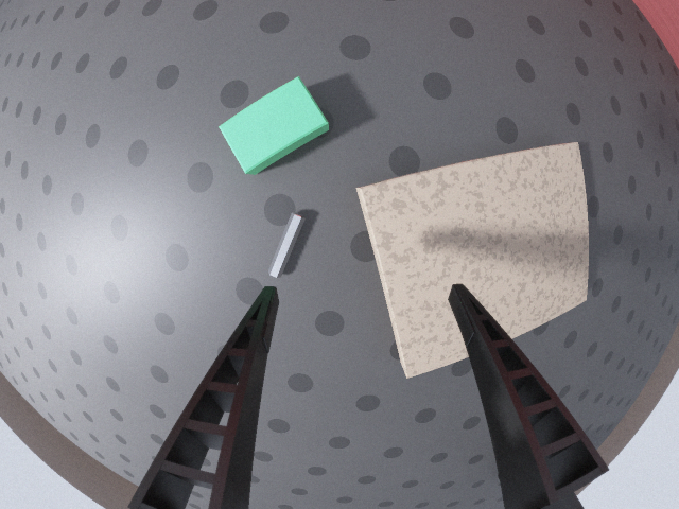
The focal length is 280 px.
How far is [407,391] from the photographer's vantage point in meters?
0.19

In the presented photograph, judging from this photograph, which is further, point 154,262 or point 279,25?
point 154,262

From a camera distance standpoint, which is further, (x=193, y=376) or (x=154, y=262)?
(x=193, y=376)

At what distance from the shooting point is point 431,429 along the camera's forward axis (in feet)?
0.66

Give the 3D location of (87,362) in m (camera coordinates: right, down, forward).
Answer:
(-0.248, 0.106, 0.180)

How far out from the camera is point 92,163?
5.51 inches

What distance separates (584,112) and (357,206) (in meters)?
0.20

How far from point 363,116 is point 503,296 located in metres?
0.14

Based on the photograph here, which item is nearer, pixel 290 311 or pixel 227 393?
pixel 227 393

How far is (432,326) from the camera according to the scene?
15.2 cm

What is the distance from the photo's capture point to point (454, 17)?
0.412ft

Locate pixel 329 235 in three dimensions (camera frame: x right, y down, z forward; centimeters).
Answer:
(-0.6, -1.1, 15.9)

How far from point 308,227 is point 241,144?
59mm

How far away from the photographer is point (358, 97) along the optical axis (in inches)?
5.51

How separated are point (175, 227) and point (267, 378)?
0.395 ft

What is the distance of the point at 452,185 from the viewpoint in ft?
0.44

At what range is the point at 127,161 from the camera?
142 mm
